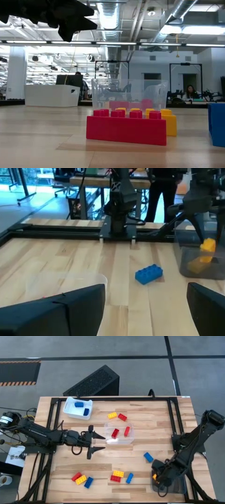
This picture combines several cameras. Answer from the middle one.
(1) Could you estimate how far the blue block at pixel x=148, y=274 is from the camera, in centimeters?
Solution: ~43.8 cm
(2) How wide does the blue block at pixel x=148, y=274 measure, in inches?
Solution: ~1.5 in
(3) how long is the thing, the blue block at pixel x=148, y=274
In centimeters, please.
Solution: ~7.1 cm
